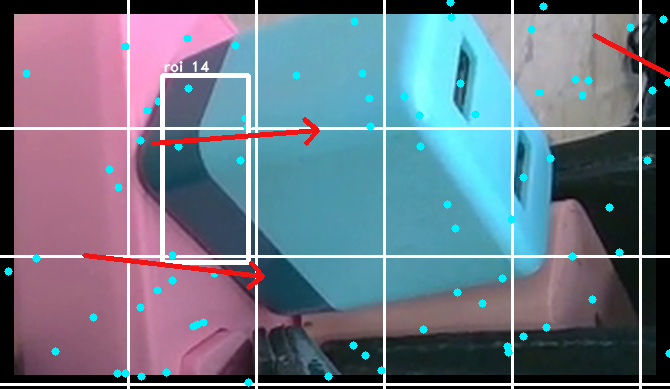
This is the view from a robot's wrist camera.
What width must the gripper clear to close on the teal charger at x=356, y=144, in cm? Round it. 5
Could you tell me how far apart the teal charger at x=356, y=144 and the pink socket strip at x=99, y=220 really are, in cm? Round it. 4
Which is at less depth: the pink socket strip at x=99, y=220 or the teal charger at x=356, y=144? teal charger
